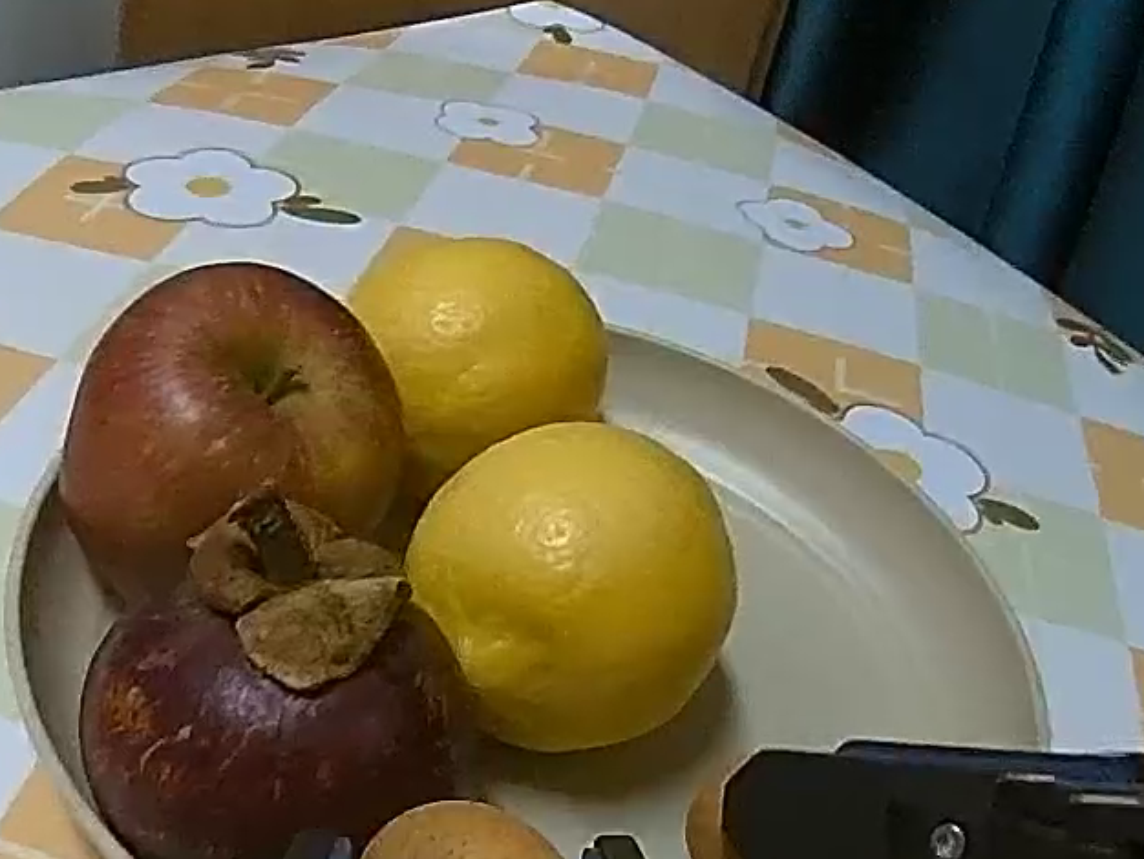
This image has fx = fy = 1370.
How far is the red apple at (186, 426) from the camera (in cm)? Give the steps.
Physical size ~ 6.1 cm
Edge pixels: (61, 462), (387, 371)
Size in pixels = sqrt((387 - 61)**2 + (462 - 371)**2) = 338 px
Depth = focal length * physical size / size in pixels = 1370 * 6.1 / 338 = 24.7 cm
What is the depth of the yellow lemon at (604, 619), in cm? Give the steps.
Physical size ~ 5.4 cm
Edge pixels: (508, 439), (661, 724)
Size in pixels = sqrt((661 - 508)**2 + (724 - 439)**2) = 323 px
Depth = focal length * physical size / size in pixels = 1370 * 5.4 / 323 = 22.9 cm
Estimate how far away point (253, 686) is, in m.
0.185
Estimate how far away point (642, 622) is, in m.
0.219
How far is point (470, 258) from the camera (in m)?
0.283
